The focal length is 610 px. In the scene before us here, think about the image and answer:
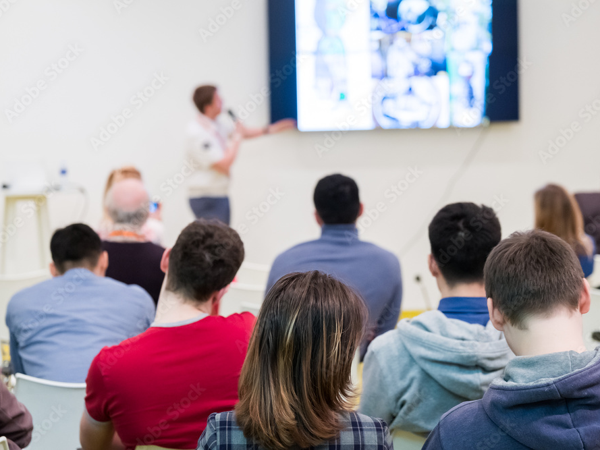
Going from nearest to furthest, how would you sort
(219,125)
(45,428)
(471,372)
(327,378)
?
(327,378) → (471,372) → (45,428) → (219,125)

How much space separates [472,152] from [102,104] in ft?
10.6

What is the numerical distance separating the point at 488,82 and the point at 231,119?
7.04 ft

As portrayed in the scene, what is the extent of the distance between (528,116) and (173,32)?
310 centimetres

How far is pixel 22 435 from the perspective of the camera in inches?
58.4

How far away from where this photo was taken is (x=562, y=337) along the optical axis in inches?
39.2

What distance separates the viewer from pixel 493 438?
97 cm

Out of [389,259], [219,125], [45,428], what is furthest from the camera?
[219,125]

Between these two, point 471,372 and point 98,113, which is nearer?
point 471,372

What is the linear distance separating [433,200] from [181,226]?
223 cm

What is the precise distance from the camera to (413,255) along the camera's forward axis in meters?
5.31

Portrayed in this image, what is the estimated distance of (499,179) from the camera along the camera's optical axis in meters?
5.20

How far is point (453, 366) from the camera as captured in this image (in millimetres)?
1419

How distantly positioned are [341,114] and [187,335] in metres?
3.83

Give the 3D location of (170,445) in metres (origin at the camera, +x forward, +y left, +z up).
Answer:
(1.46, 0.31, -0.53)

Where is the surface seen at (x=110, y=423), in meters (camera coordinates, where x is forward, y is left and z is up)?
(1.54, 0.48, -0.50)

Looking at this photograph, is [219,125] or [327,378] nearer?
[327,378]

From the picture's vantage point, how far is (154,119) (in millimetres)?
5308

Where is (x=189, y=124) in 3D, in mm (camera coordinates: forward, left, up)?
(4725, 855, 782)

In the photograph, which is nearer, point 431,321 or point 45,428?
point 431,321

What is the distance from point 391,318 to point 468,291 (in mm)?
911

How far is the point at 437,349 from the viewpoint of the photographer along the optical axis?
1412 millimetres

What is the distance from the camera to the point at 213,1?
5153 millimetres
